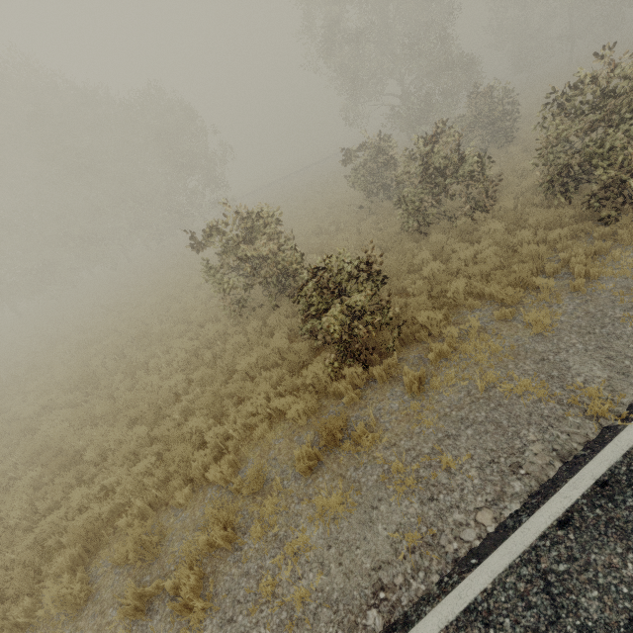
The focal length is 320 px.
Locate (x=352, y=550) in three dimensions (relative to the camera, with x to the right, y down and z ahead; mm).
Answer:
(474, 3072, 4156)

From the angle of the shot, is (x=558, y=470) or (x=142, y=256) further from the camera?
(x=142, y=256)

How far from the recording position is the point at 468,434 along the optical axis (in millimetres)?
4879

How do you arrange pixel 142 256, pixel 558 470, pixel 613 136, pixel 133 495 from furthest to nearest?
pixel 142 256 → pixel 613 136 → pixel 133 495 → pixel 558 470

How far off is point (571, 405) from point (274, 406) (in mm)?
5093

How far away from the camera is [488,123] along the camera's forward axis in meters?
17.8

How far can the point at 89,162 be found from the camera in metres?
23.1

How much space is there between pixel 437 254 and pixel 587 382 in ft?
19.2

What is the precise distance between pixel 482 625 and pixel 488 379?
3201mm

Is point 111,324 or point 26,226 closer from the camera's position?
point 111,324

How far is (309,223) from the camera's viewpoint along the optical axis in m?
18.9

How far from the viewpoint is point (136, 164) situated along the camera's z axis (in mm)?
27547

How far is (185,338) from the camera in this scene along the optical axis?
1126 centimetres

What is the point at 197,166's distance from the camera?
26312 millimetres

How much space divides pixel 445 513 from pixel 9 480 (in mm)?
10856

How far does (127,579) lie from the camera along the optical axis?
4.97 metres

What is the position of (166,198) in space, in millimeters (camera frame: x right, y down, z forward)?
(-13826, -10906, 29203)

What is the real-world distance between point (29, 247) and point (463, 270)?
3117cm

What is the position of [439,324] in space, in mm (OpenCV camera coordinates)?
(2827, 193, 7266)

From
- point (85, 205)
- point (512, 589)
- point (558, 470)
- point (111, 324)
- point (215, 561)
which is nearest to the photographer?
point (512, 589)

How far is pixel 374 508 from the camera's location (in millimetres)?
4484

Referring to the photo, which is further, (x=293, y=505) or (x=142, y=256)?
(x=142, y=256)
